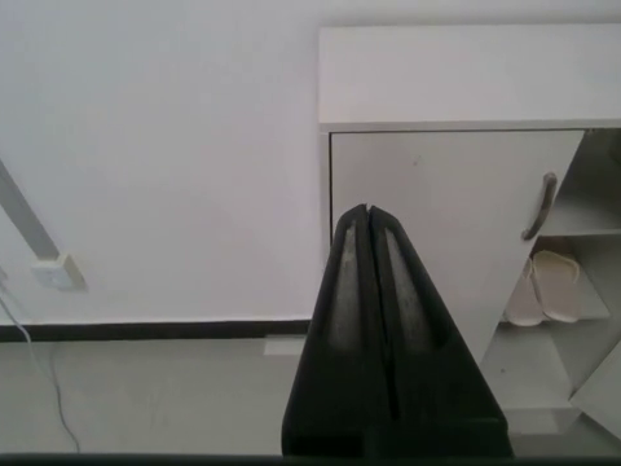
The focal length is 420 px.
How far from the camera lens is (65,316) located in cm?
113.6

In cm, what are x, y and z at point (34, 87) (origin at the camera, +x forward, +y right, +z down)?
(71.0, -44.5, -23.5)

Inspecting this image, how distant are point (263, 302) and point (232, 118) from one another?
0.51 metres

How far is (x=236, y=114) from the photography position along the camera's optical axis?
73.4cm

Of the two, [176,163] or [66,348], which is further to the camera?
[66,348]

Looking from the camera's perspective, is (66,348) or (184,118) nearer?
(184,118)

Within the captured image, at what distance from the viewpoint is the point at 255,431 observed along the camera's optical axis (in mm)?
1013

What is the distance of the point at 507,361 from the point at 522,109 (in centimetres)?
71.9

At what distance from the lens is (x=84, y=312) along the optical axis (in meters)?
1.12

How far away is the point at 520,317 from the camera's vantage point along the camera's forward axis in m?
0.75

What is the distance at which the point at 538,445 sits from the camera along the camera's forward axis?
933mm

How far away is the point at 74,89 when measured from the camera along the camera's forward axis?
71.0 cm

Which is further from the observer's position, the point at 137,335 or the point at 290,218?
the point at 137,335

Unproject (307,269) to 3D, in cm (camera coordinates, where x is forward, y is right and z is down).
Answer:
(100.5, -0.7, 8.7)

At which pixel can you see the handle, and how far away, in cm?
(542, 206), 47.0 cm

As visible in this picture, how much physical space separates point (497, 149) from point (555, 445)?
2.808ft

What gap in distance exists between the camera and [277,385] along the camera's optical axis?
1089mm

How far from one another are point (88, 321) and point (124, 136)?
0.61m
